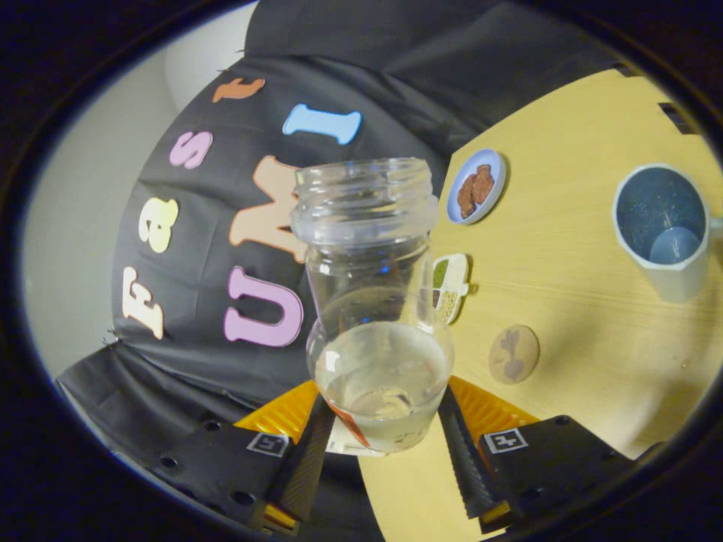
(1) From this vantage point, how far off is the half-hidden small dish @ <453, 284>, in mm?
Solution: 426 millimetres
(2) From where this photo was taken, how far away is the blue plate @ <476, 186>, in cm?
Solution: 46.7 centimetres
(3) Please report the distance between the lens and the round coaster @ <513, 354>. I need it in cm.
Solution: 24.4 centimetres
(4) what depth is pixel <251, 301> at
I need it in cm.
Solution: 75.5 centimetres
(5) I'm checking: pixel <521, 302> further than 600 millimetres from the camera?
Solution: Nope
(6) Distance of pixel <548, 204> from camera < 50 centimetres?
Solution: Yep
